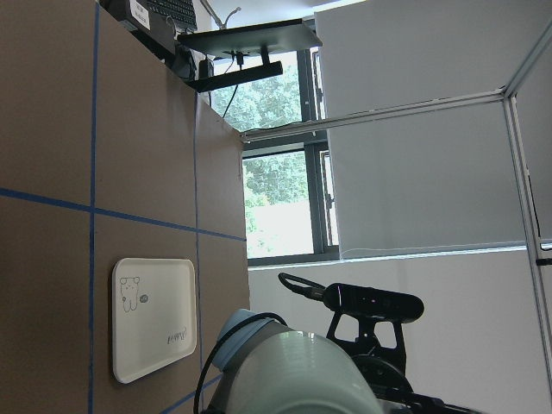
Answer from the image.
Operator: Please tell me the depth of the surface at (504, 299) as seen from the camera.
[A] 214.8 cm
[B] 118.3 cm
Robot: A
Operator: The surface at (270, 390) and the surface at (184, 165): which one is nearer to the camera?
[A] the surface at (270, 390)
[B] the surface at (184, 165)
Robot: A
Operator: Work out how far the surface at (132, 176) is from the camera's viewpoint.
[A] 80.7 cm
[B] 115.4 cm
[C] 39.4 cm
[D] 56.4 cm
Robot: A
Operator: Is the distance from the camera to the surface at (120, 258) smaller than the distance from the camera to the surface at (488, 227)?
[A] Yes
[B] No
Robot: A
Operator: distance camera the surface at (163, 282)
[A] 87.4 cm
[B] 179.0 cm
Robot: A
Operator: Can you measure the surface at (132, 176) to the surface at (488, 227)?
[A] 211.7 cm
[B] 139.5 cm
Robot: A
